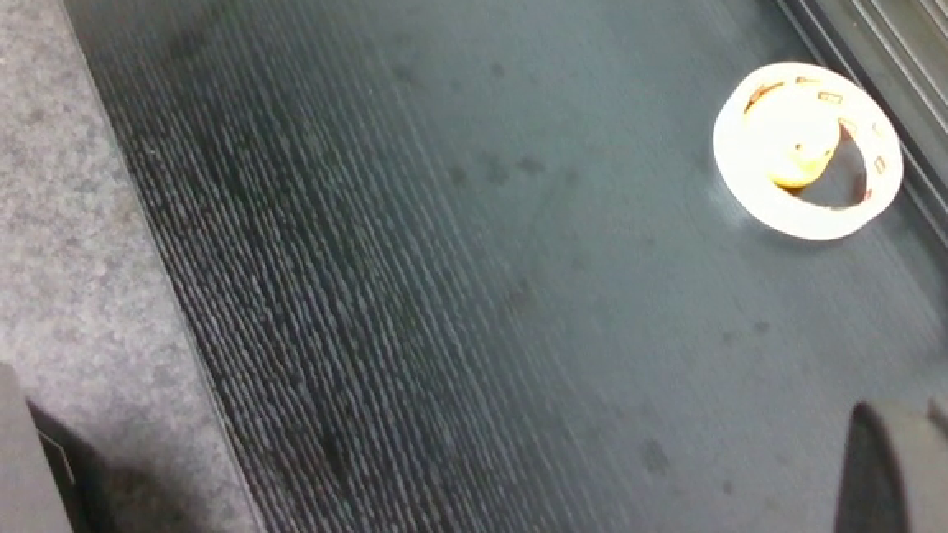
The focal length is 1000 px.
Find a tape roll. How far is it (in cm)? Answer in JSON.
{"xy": [799, 217], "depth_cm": 48.0}
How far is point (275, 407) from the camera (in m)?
0.394
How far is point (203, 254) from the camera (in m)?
0.415
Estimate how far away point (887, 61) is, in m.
0.534
